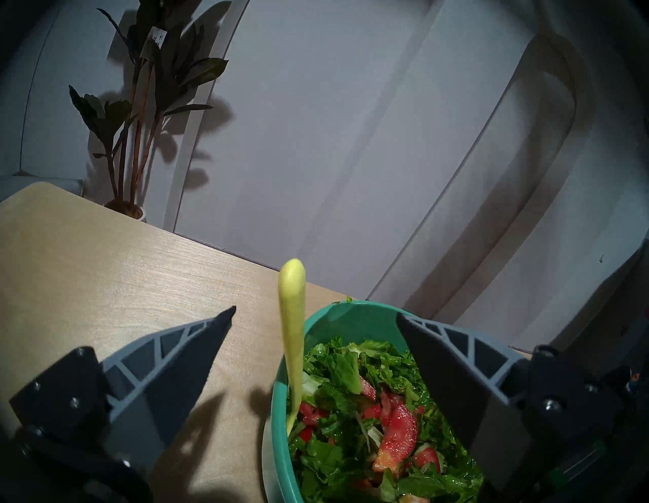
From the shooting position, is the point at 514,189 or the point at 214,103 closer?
the point at 214,103

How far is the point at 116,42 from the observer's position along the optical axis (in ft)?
2.614

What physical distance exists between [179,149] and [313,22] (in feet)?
2.877

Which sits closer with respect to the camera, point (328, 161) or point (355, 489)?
point (355, 489)

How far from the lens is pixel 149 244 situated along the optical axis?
0.898 feet

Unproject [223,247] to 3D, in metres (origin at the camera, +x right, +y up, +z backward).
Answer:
(-0.619, 0.014, -1.578)

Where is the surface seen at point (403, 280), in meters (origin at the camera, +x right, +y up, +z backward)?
(0.639, -0.228, -1.815)

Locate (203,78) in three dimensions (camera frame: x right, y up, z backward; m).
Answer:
(-0.471, 0.699, -0.908)

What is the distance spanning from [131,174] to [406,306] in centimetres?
201.0

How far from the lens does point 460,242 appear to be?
169.1 centimetres

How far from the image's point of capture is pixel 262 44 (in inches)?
41.42

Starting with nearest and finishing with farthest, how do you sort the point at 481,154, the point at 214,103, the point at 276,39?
the point at 276,39
the point at 214,103
the point at 481,154

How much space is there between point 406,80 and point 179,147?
42.68 inches

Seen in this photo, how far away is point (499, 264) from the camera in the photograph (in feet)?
5.317

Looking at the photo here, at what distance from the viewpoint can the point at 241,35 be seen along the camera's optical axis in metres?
1.022

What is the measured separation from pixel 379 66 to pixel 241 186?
38.08 inches

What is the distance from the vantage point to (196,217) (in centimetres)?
146.9

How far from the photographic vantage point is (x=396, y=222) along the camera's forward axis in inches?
53.99

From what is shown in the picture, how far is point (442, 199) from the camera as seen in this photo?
1.521m

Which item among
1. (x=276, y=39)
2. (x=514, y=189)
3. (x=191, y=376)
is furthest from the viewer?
(x=514, y=189)

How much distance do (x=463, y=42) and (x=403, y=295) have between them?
1.625 metres

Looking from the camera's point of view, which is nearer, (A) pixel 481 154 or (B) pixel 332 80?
(B) pixel 332 80

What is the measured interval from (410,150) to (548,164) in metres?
1.188
